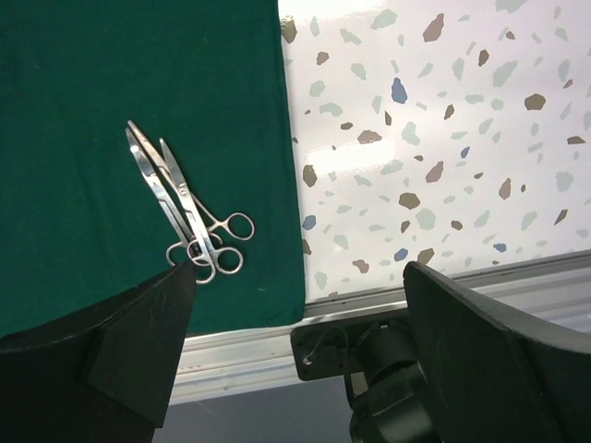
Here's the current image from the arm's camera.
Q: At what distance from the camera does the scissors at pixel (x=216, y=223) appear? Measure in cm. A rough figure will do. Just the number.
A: 33
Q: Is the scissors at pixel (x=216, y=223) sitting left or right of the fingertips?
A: left
